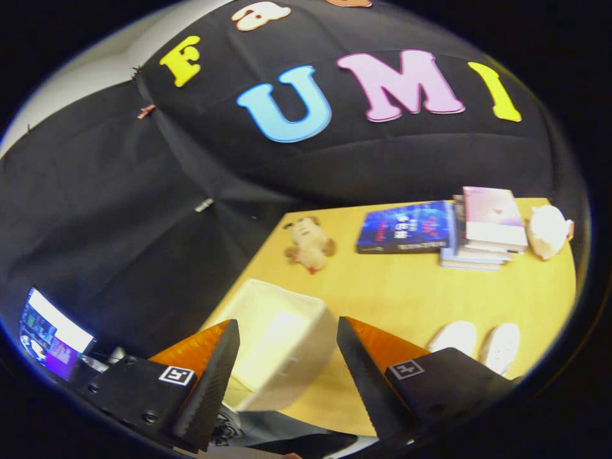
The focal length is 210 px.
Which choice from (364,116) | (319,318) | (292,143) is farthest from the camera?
(292,143)

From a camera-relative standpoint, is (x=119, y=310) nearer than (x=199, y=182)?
Yes

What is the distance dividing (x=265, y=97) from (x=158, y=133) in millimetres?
733

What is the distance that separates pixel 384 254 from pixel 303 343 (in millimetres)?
382

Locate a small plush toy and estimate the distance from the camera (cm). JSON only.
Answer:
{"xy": [310, 243], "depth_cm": 62.5}

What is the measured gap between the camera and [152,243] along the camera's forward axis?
0.767m

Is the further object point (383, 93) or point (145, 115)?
point (145, 115)

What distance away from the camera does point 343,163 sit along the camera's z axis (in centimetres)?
73.3

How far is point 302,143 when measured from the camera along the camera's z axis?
0.730m

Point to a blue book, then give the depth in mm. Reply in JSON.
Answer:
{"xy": [403, 228], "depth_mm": 527}

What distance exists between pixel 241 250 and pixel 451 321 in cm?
102.5

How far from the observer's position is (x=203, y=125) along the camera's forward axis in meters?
0.794

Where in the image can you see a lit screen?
[48, 335]

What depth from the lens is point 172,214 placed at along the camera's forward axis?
875 millimetres

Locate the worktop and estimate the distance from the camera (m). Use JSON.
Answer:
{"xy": [397, 287], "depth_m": 0.446}

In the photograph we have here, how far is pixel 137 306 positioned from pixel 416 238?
1.079m

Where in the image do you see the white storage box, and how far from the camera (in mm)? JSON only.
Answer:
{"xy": [282, 338], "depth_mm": 439}

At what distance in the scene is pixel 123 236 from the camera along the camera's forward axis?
2.191 ft

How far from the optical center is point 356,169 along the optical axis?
2.401ft

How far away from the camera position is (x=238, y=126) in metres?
0.752

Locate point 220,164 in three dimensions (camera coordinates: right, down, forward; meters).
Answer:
(-0.423, -0.383, 0.953)

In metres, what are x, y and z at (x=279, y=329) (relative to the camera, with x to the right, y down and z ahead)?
(-0.061, 0.285, 0.460)
